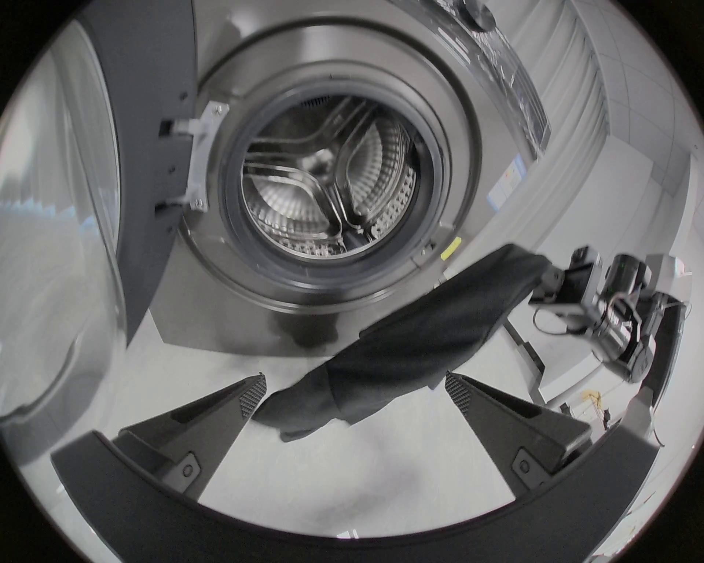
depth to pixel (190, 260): 227 mm
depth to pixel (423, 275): 396 mm
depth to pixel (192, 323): 313 mm
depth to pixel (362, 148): 458 mm
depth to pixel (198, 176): 166 mm
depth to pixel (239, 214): 221 mm
